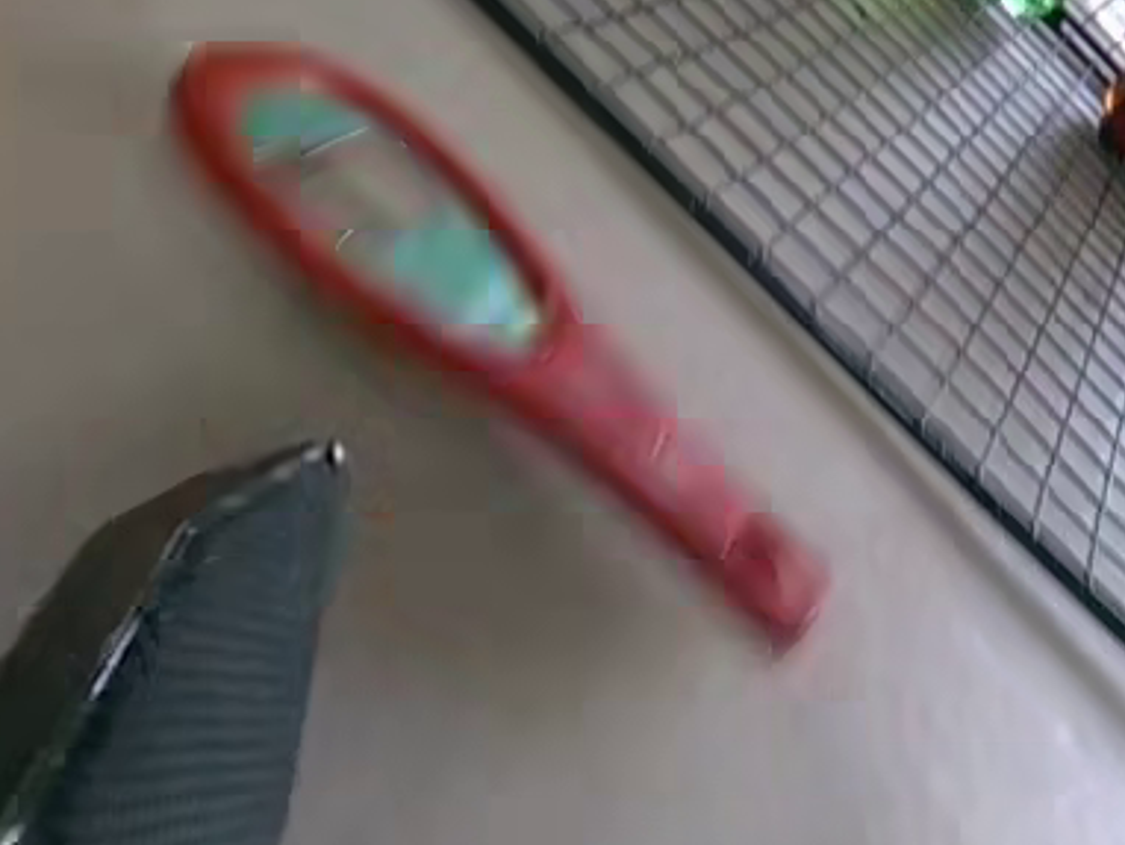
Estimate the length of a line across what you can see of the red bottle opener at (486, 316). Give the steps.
Actual size: about 10.5 cm
Edge pixels: (201, 47), (809, 621)
Size in the image = sqrt((809 - 201)^2 + (621 - 47)^2) = 836 px
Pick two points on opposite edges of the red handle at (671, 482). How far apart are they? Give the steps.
Actual size: about 4.8 cm
Edge pixels: (543, 355), (808, 619)
Size in the image = sqrt((808 - 543)^2 + (619 - 355)^2) = 374 px
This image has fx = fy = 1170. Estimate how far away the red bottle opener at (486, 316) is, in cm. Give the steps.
Depth = focal length * actual size / size in the image = 1170 * 10.5 / 836 = 14.7 cm
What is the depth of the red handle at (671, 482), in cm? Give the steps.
Depth = focal length * actual size / size in the image = 1170 * 4.8 / 374 = 15.0 cm
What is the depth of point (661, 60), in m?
0.218
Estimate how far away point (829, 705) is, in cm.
14.4
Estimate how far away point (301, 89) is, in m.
0.150
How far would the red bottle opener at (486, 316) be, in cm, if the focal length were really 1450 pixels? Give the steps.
Depth = focal length * actual size / size in the image = 1450 * 10.5 / 836 = 18.2 cm
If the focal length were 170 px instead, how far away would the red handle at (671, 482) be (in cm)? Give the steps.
Depth = focal length * actual size / size in the image = 170 * 4.8 / 374 = 2.2 cm
